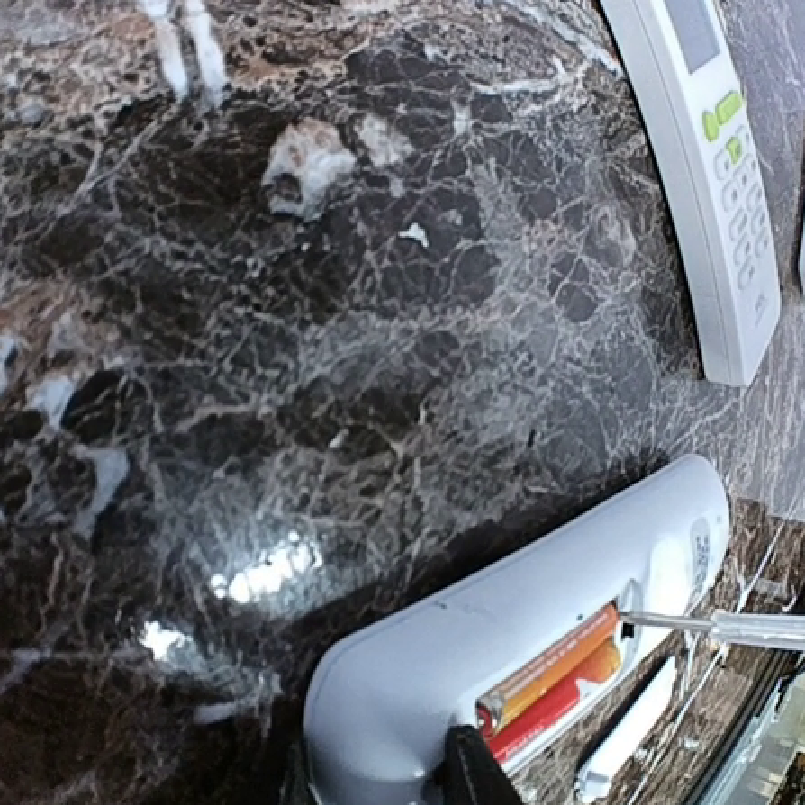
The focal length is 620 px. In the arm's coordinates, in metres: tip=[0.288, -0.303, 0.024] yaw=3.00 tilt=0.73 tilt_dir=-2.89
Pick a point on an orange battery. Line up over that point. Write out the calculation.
Orange battery: pixel (532, 681)
Going straight down, the gripper lands at: (377, 754)
Gap right in the picture: about 0.028 m
Gap up in the picture: about 0.007 m
Picture right, in the arm's axes = (cos(yaw), sin(yaw)) = (cos(3.00), sin(3.00)) = (-0.990, 0.141)
Picture up, in the arm's axes = (-sin(yaw), cos(yaw)) = (-0.141, -0.990)
Move = gap right * picture right + gap up * picture up = 0.028 * (-0.990, 0.141) + 0.007 * (-0.141, -0.990) = (-0.029, -0.003) m
New position = tip + move = (0.288, -0.303) + (-0.029, -0.003) = (0.259, -0.306) m
Distance to move = sqrt((-0.029)^2 + (-0.003)^2) = 0.029 m
Lined up to begin with (within 0.02 m)? 0.029 >= 0.02, so no
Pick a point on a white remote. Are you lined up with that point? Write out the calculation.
White remote: pixel (669, 33)
Going straight down, the gripper lands at: (377, 754)
Gap right in the picture: about 0.091 m
Gap up in the picture: about 0.145 m
Picture right, in the arm's axes = (cos(yaw), sin(yaw)) = (cos(3.00), sin(3.00)) = (-0.990, 0.141)
Picture up, in the arm's axes = (-sin(yaw), cos(yaw)) = (-0.141, -0.990)
Move = gap right * picture right + gap up * picture up = 0.091 * (-0.990, 0.141) + 0.145 * (-0.141, -0.990) = (-0.111, -0.131) m
New position = tip + move = (0.288, -0.303) + (-0.111, -0.131) = (0.177, -0.434) m
Distance to move = sqrt((-0.111)^2 + (-0.131)^2) = 0.172 m
Lined up (within 0.02 m)? 0.172 >= 0.02, so no
